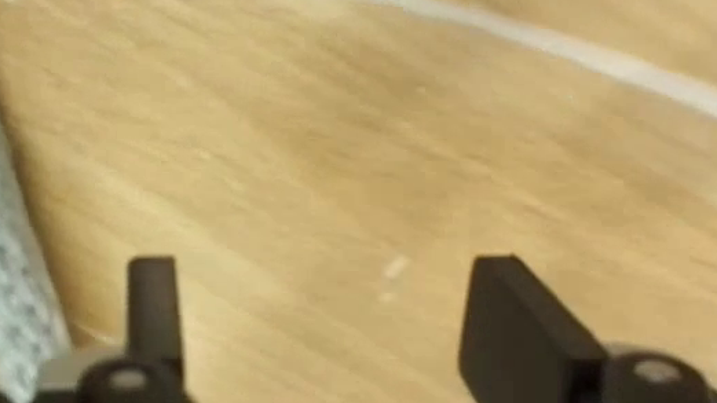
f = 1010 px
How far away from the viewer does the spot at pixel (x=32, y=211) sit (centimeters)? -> 20.1 cm
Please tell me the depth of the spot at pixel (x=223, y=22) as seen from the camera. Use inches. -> 7.3 in
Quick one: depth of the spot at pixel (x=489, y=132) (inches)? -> 7.3 in
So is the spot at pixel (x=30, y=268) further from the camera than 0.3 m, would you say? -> No
